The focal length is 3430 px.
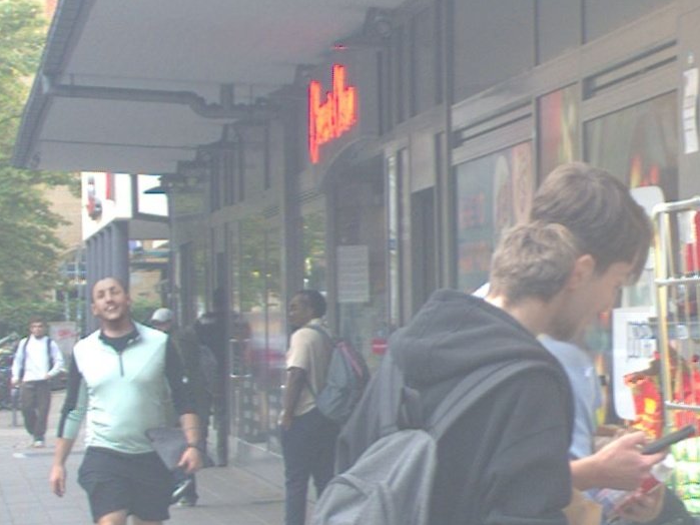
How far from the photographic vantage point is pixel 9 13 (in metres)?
77.9

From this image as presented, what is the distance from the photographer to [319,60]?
25675 mm

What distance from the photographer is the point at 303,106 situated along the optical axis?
28.2 metres

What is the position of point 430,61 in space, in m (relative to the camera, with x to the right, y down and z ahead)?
(0.50, -1.25, 21.57)

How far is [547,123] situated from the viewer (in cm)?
1707

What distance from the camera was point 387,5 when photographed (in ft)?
69.7

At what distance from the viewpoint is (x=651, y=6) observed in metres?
14.2

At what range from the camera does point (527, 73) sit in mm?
17452

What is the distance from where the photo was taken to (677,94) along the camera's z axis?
1355cm

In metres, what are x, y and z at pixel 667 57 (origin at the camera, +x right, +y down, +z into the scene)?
(1.28, -0.82, 13.82)

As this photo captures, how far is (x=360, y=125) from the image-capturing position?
24.1 meters

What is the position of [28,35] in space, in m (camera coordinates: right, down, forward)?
(-7.36, -5.14, 78.95)
